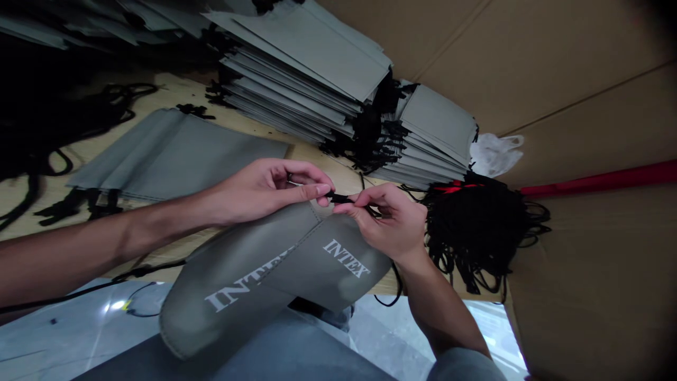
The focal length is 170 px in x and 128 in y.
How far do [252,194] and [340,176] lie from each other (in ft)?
0.665

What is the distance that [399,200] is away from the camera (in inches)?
6.33

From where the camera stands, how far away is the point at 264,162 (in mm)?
165

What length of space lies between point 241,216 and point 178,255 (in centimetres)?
14.3

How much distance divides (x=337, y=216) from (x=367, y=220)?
0.130 ft

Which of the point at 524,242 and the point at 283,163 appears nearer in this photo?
the point at 283,163

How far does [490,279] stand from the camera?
350 millimetres

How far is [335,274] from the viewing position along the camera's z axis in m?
0.227

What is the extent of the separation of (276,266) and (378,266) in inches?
5.98

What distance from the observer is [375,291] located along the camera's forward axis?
26.0cm

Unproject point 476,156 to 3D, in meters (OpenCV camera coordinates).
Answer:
(0.393, -0.132, 0.466)

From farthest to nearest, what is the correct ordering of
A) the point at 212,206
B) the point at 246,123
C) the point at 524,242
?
the point at 524,242 → the point at 246,123 → the point at 212,206

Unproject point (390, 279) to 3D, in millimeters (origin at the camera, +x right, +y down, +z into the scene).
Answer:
(92, 198, 281)

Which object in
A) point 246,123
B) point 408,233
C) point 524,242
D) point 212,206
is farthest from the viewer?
point 524,242

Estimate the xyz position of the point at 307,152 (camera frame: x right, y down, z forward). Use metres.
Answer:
(-0.057, -0.101, 0.320)

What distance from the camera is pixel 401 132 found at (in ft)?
0.990

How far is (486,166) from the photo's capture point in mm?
479

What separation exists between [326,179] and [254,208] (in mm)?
84

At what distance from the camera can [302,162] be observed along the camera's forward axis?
184 millimetres

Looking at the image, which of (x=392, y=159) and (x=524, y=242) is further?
(x=524, y=242)

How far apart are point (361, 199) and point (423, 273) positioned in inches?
5.75

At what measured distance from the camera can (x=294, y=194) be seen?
0.160 metres

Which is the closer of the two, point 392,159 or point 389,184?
point 389,184
